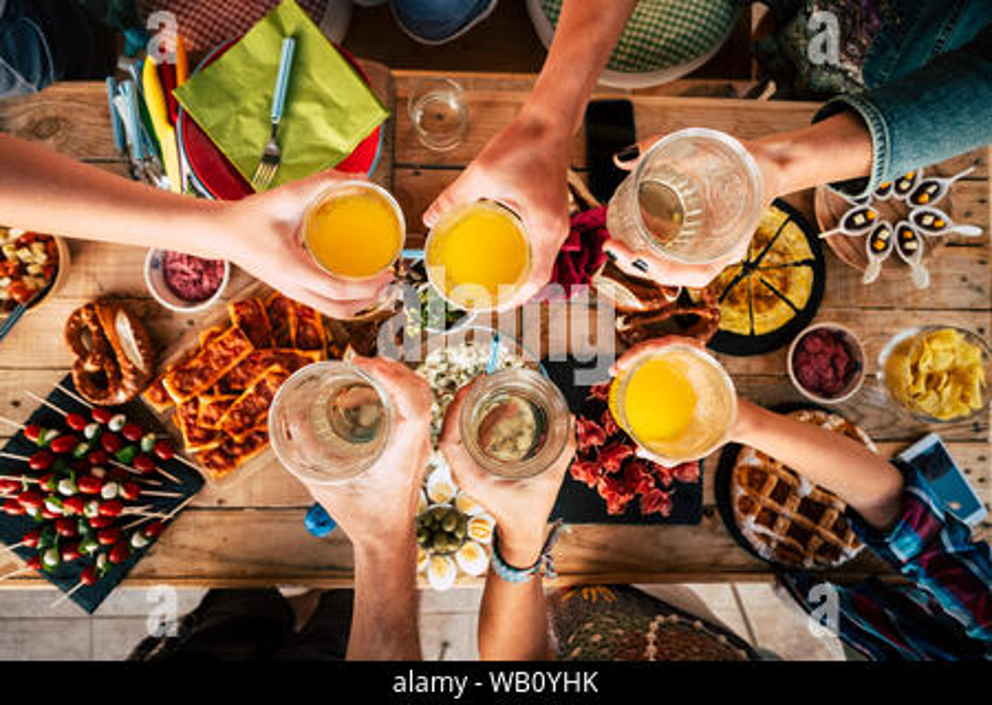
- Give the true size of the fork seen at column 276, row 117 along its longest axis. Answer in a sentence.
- I'd say 19.8cm.
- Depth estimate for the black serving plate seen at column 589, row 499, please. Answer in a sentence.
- That's 96.2cm.
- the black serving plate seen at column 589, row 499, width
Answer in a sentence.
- That'd be about 23.3cm.
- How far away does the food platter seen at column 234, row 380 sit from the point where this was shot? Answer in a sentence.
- The food platter seen at column 234, row 380 sits about 94.9cm away.
